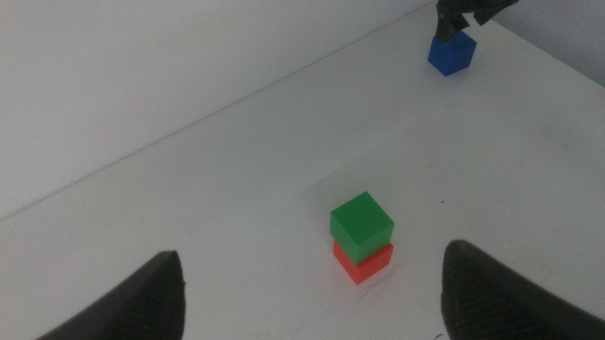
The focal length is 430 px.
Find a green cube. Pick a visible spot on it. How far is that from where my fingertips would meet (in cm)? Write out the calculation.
Where the fingertips would meet: pixel (320, 274), depth ≈ 11.9 cm
Green cube: pixel (362, 225), depth ≈ 44.8 cm
Forward = object depth - fingertip depth = 44.8 - 11.9 = 32.9 cm
Right of the fingertips ≈ 5.4 cm
Down from the fingertips ≈ 2.7 cm
Distance = √(forward² + right² + down²) = √(32.9² + 5.4² + 2.7²) = 33.4 cm
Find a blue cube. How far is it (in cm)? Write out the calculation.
Location: (450, 56)
Edges: (428, 59), (475, 48)
Span in the image = √((475 - 428)² + (59 - 48)²) = 48 px
Physical span ≈ 7.8 cm
Depth = focal length · physical span / span in the image = 430 · 7.8 / 48 = 69.9 cm
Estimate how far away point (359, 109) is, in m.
0.708
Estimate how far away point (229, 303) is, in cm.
52.6
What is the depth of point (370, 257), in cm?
48.1
